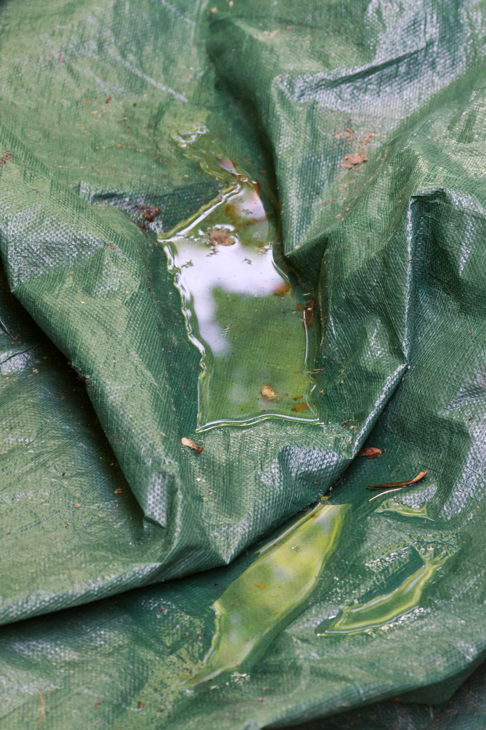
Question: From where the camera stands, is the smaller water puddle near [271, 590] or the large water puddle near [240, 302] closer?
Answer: the smaller water puddle

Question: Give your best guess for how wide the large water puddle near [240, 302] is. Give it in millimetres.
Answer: 86 millimetres

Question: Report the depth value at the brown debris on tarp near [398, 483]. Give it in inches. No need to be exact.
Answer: 18 inches

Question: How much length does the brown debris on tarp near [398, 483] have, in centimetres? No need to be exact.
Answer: 3 centimetres

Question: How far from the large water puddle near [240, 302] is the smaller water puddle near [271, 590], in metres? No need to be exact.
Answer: 0.20 metres

